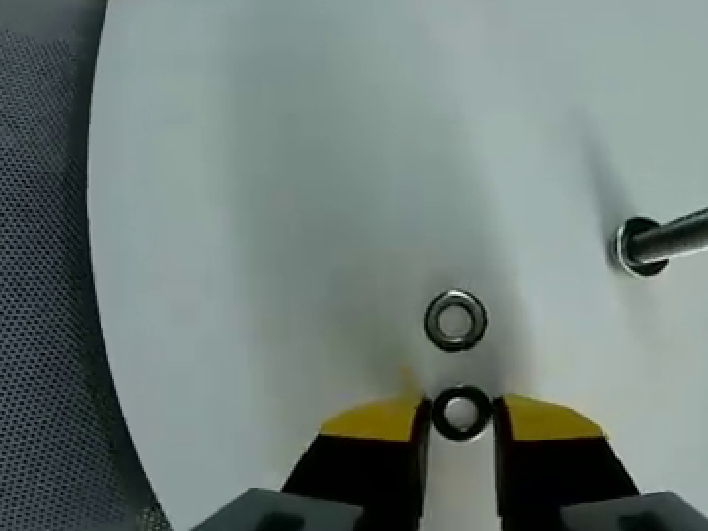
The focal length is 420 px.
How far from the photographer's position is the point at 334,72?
143mm

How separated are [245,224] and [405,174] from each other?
5.9cm

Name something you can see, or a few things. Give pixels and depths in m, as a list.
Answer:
- washer (460, 413): 0.125 m
- thin stud (685, 233): 0.075 m
- white table (279, 141): 0.145 m

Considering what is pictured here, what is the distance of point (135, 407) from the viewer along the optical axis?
15.3 cm

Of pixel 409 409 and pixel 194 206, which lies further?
pixel 194 206

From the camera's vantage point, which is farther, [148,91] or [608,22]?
[148,91]

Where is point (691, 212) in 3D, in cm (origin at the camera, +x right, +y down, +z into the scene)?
(11.7, -1.6, 11.1)

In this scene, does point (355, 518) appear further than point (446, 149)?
No

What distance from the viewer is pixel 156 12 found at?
169 mm

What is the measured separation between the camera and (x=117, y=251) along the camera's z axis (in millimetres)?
159

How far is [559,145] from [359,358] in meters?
0.10

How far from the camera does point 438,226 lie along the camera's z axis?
13.0 centimetres

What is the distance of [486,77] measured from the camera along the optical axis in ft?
0.43

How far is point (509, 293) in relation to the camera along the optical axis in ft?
0.41

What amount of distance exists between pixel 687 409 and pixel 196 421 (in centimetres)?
18.0

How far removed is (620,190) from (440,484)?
117 mm

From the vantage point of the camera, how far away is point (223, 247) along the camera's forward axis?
5.77 inches

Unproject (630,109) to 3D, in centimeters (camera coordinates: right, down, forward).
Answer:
(9.7, -5.5, 11.8)
